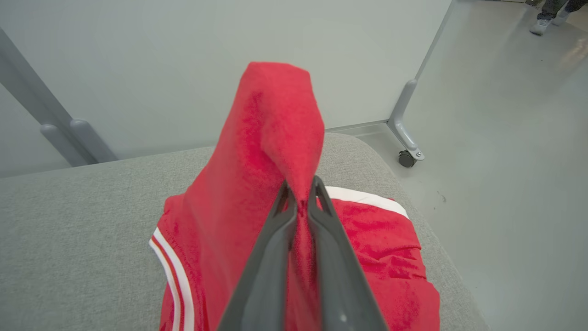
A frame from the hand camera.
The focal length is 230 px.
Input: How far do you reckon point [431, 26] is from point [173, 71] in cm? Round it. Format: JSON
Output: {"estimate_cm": 70}
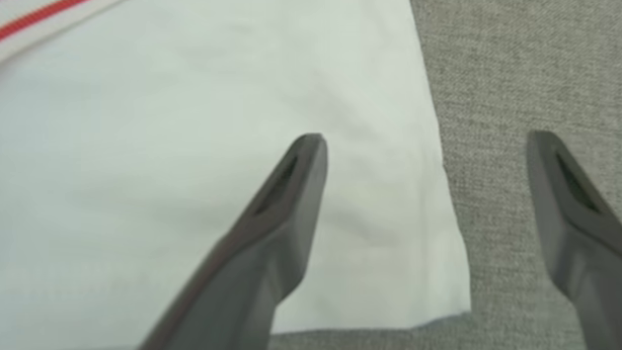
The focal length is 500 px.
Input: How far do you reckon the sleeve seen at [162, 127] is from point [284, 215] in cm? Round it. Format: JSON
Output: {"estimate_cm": 5}
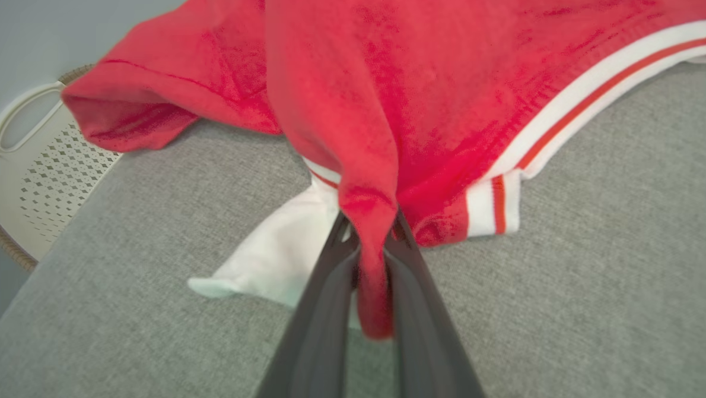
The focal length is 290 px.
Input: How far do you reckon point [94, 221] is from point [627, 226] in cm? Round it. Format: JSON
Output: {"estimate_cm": 23}
